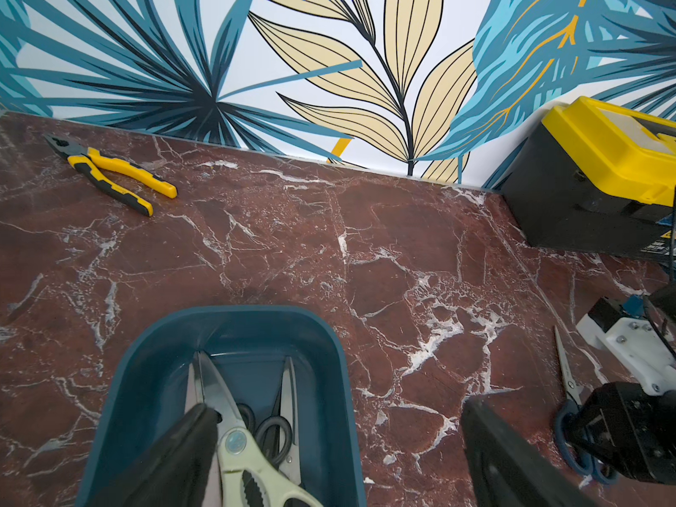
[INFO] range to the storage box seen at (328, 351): 25.1 cm
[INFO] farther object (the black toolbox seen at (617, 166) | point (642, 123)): Point (642, 123)
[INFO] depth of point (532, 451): 7.0 cm
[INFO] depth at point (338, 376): 23.4 cm
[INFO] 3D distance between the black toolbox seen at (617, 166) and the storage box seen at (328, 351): 43.0 cm
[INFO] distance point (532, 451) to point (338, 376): 17.8 cm
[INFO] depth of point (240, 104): 43.5 cm
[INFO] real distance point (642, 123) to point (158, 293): 70.7 cm
